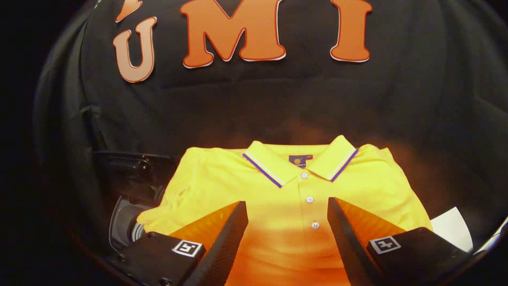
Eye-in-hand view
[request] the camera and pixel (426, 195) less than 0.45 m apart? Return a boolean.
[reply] false
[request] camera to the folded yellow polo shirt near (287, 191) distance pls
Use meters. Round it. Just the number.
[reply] 0.25
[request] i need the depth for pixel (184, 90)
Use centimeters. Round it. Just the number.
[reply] 65
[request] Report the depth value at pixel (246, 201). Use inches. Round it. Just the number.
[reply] 10
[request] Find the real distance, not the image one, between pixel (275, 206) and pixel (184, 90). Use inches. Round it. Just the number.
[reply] 24
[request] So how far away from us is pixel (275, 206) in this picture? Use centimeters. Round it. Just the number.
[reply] 23
